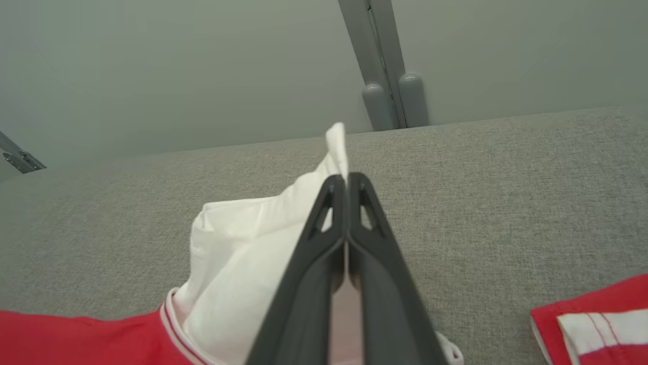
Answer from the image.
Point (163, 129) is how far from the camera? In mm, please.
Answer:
That's 728 mm.
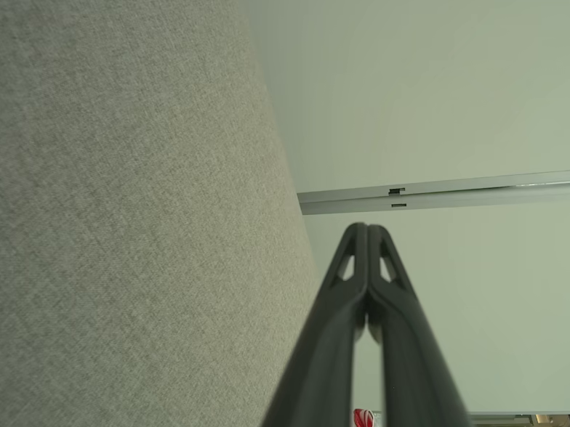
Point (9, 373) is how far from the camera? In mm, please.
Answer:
That's 135 mm.
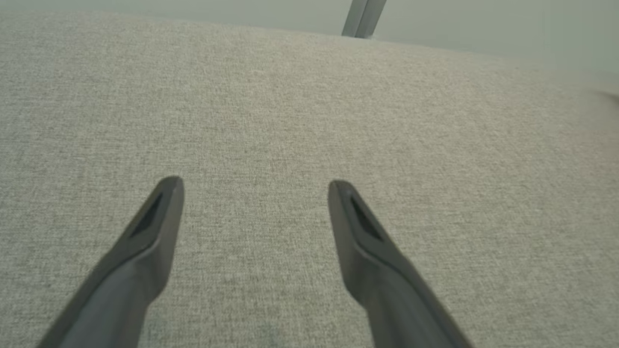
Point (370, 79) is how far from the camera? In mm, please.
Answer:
That's 310 mm.
